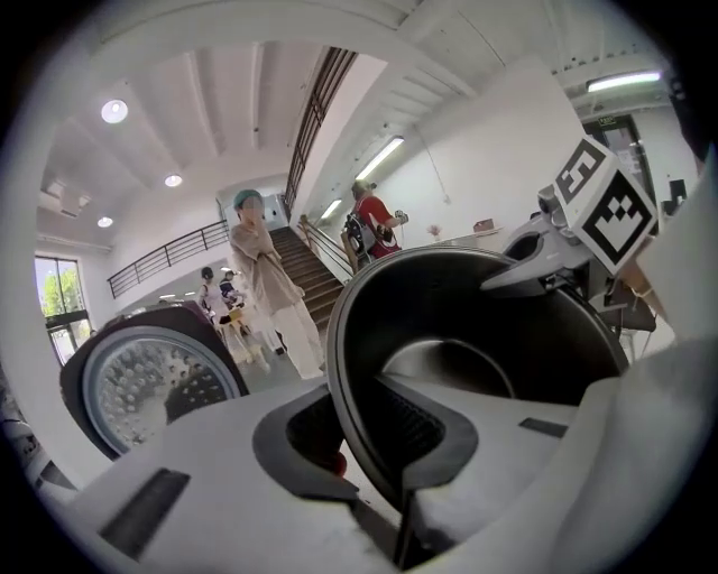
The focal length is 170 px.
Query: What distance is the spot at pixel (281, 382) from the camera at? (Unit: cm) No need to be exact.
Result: It's about 155 centimeters away.
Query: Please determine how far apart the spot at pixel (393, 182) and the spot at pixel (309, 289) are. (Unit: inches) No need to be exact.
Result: Around 103 inches.
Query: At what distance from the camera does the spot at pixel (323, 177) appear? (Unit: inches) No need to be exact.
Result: That's 105 inches.
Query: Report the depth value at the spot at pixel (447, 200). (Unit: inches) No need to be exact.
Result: Somewhere near 87 inches.
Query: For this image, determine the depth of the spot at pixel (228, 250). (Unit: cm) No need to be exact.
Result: Looks like 464 centimeters.
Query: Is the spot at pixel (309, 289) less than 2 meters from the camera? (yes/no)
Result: no
